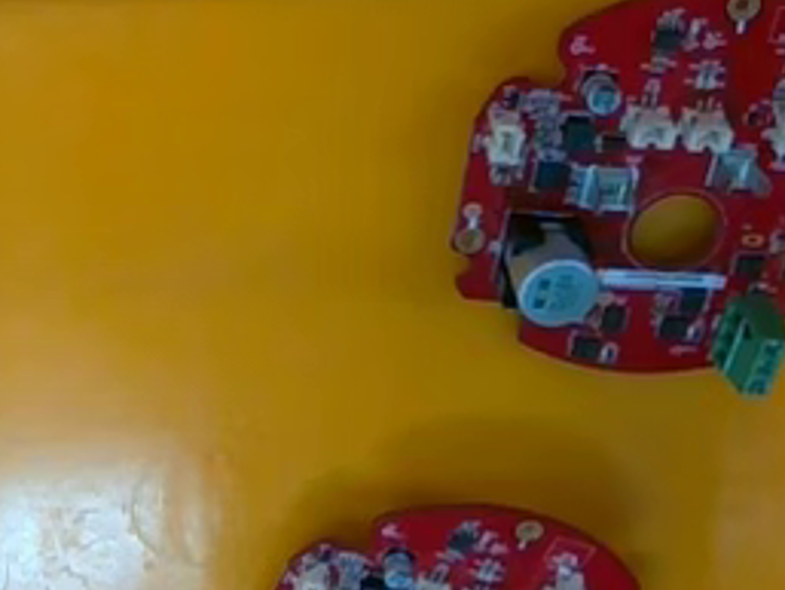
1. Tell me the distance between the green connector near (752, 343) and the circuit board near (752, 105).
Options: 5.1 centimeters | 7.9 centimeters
5.1 centimeters
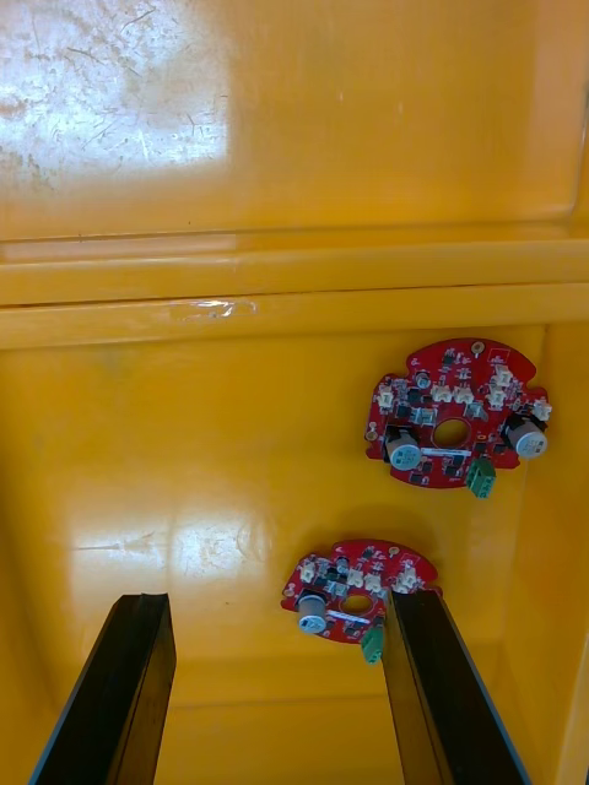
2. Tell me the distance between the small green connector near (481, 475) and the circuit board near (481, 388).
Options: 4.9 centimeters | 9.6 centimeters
4.9 centimeters
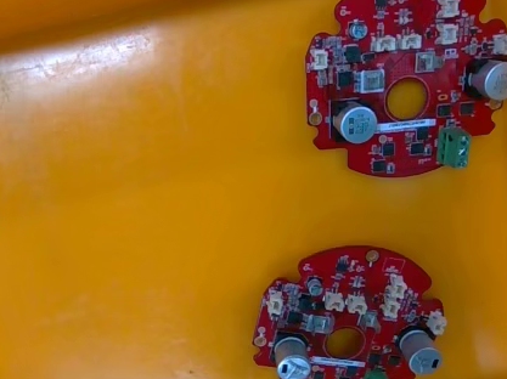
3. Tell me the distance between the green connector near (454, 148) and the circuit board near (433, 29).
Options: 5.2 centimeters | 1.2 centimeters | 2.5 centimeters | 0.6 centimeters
5.2 centimeters
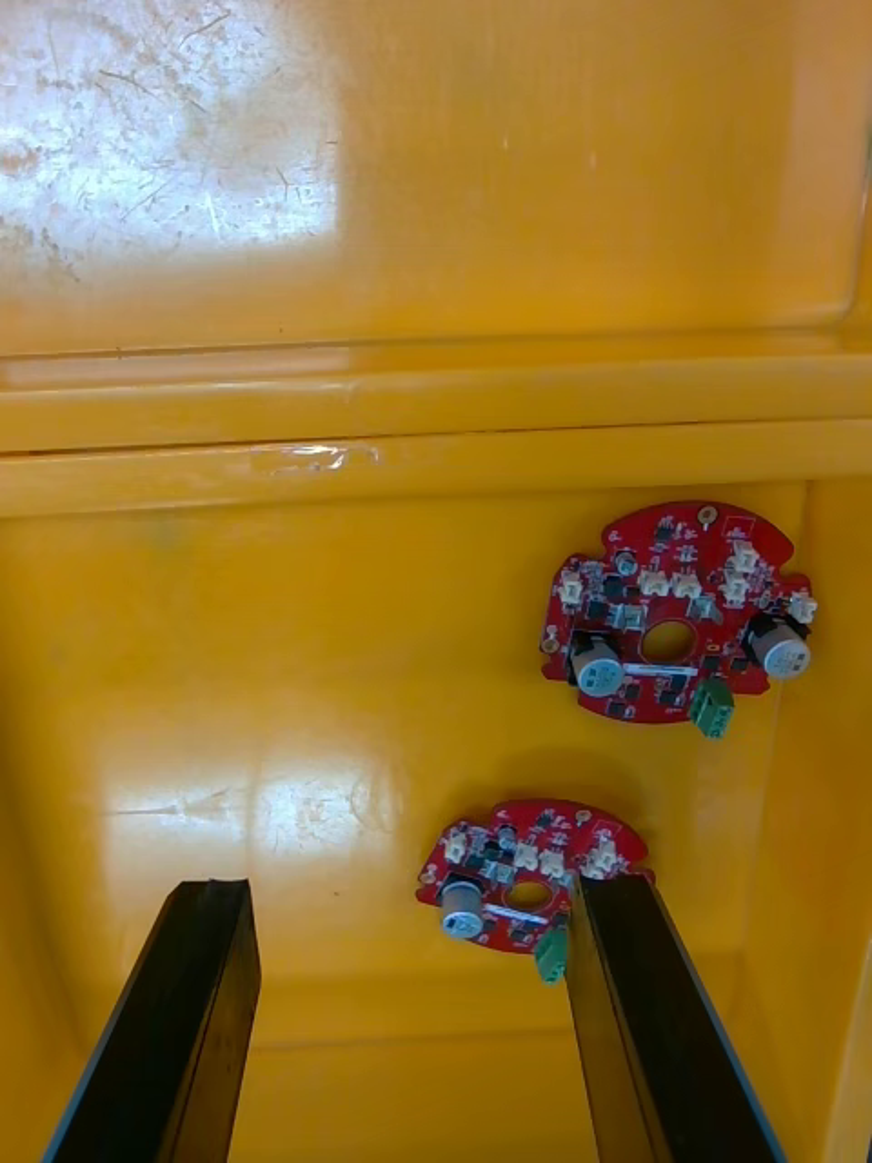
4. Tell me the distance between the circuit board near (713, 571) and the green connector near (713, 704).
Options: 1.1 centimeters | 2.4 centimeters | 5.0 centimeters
5.0 centimeters
